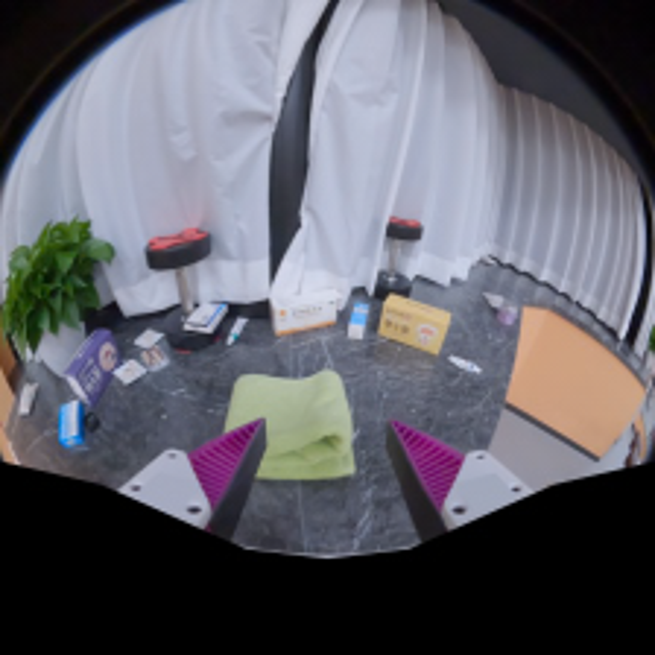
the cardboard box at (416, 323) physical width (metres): 0.11
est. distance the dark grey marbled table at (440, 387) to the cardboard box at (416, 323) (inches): 7
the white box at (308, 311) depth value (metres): 0.64
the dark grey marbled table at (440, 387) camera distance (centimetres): 52
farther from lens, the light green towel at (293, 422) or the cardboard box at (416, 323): cardboard box
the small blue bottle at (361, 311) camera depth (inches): 27
